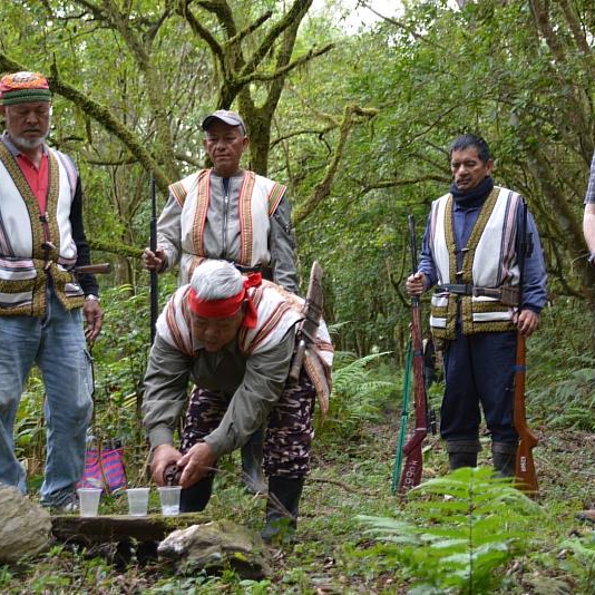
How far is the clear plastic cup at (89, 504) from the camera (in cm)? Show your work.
Edge pixels: (89, 487), (89, 517)
Real size ≈ 13.9 cm
Size in the image = 517 − 487 = 30 px
Focal length ≈ 890 px
Distance = focal length × real size ÷ size in the image = 890 × 13.9 ÷ 30 = 412.4 cm
